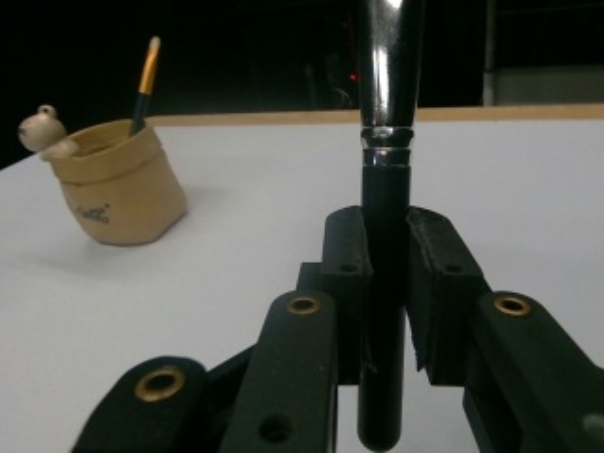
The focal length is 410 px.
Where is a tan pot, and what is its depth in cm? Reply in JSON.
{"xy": [123, 191], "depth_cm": 28.8}
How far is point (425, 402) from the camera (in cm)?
16.7
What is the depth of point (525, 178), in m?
0.297
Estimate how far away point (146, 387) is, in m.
0.056
